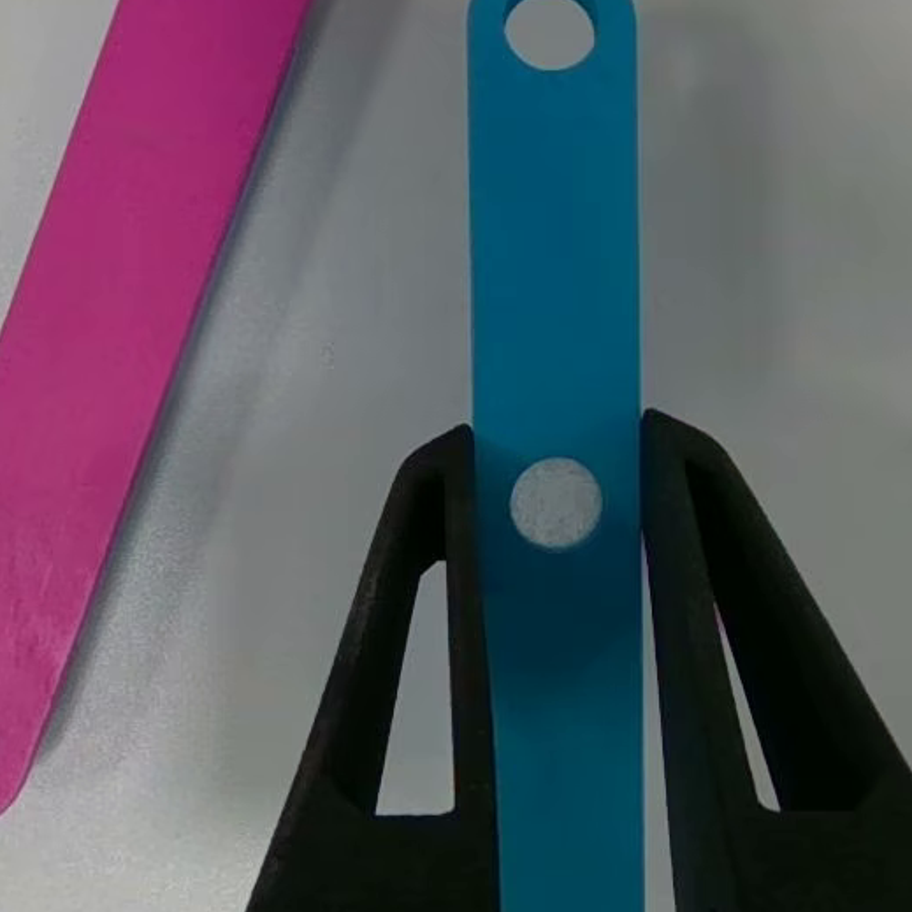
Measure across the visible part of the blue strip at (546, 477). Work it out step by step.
Actual size ≈ 1.8 cm
Edges: (476, 478), (638, 476)
Size in pixels = √((638 - 476)² + (478 - 476)²) = 162 px
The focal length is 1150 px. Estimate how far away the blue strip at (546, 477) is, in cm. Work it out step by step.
Depth = focal length × actual size / size in pixels = 1150 × 1.8 / 162 = 12.8 cm
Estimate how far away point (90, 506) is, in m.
0.132
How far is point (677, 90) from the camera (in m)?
0.148
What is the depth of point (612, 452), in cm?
12.4
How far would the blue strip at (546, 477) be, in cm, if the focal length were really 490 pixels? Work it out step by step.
Depth = focal length × actual size / size in pixels = 490 × 1.8 / 162 = 5.4 cm
